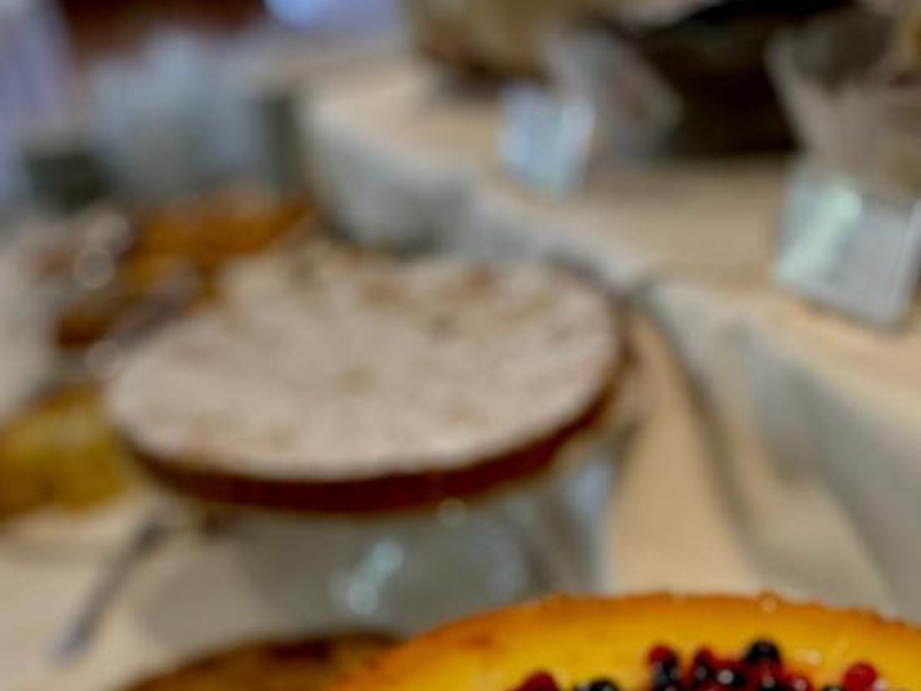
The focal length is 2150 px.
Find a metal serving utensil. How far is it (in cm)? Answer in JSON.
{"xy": [123, 572], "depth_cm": 139.5}
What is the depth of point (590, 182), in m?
1.454
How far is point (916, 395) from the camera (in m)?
1.069
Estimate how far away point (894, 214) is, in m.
1.119
